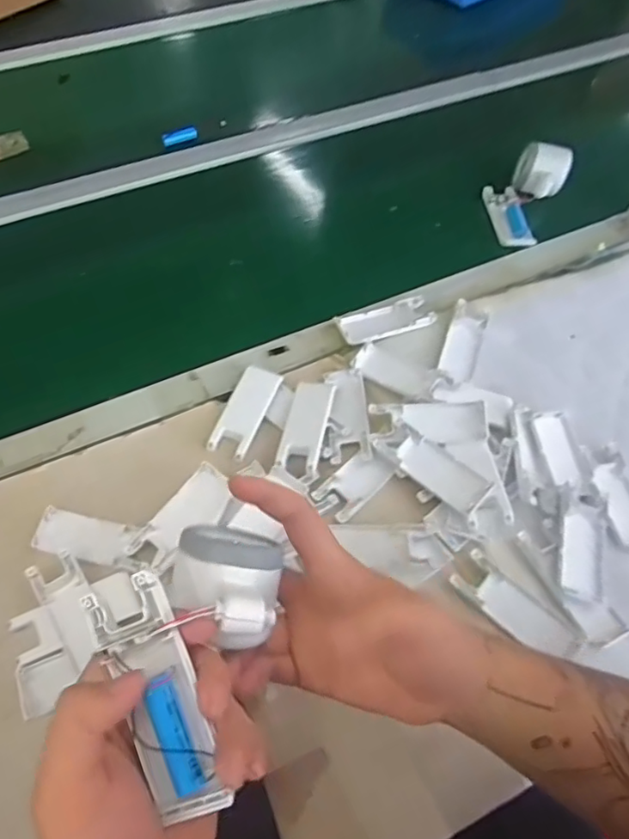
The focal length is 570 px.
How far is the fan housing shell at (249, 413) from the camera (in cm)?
56.8
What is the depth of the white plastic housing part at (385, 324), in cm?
62.4
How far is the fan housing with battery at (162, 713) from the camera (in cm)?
26.0
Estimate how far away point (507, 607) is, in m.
0.472
